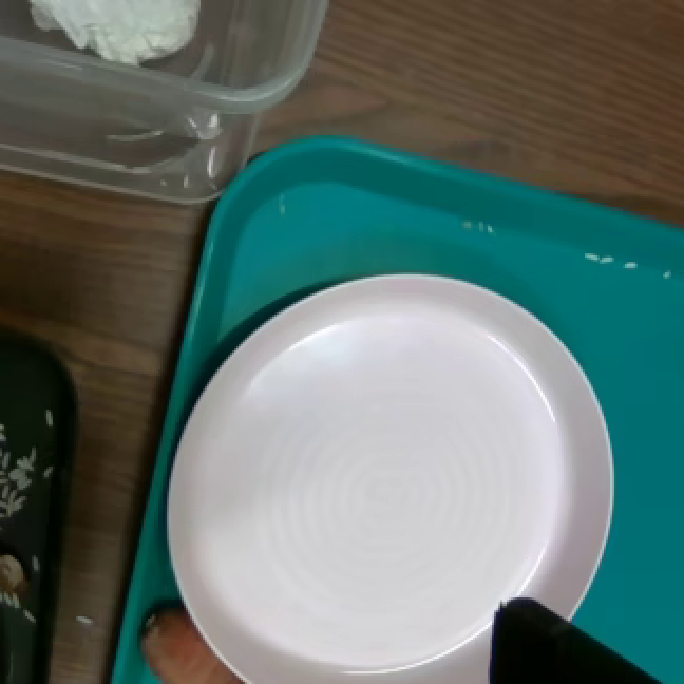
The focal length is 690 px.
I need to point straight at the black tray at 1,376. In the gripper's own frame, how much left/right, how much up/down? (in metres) In the gripper's frame, pointing the fingers straight at the black tray at 1,376 calls for a shift of 0.097 m left and 0.042 m down.
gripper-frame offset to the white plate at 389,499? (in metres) It's 0.058 m right, 0.102 m down and 0.170 m forward in the gripper's frame.
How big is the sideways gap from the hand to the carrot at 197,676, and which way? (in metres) Looks like 0.022 m left.
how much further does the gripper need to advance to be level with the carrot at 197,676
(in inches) Approx. 4.7 in.
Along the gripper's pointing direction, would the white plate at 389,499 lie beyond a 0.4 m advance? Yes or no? no
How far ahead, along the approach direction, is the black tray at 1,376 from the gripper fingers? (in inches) The black tray at 1,376 is 6.5 in ahead.
